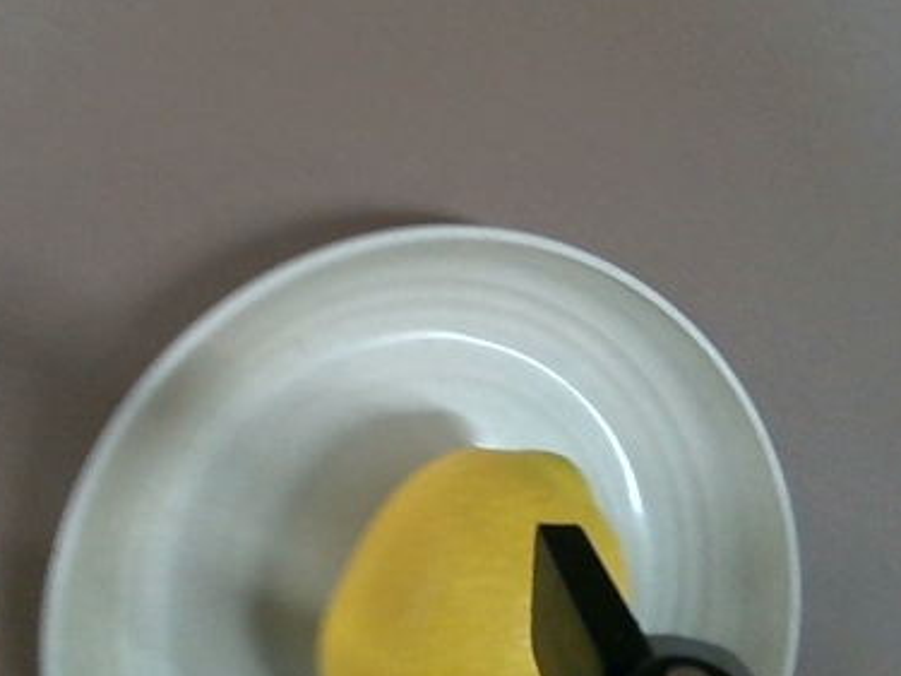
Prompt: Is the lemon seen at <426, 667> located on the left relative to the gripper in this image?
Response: No.

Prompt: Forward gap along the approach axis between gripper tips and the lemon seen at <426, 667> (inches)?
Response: 1.1 in.

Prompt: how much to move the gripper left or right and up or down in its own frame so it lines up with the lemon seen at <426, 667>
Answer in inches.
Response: Right 1.3 in, down 1.4 in.

